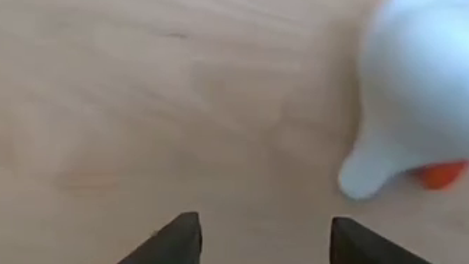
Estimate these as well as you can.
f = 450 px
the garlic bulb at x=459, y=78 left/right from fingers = right by 4.6 cm
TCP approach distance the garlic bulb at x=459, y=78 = 1.3 cm
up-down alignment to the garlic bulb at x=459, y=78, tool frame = up by 3.4 cm
